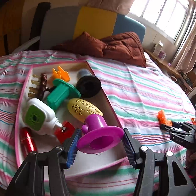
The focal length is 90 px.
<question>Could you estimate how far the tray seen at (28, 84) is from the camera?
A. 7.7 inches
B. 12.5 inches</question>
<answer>A. 7.7 inches</answer>
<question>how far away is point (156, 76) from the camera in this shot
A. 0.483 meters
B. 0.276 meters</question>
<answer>A. 0.483 meters</answer>
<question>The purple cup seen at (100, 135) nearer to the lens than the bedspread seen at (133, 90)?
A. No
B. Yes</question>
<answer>B. Yes</answer>
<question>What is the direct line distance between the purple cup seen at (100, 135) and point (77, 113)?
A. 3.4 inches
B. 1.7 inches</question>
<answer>A. 3.4 inches</answer>
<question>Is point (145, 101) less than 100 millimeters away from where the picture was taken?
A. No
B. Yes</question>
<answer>A. No</answer>
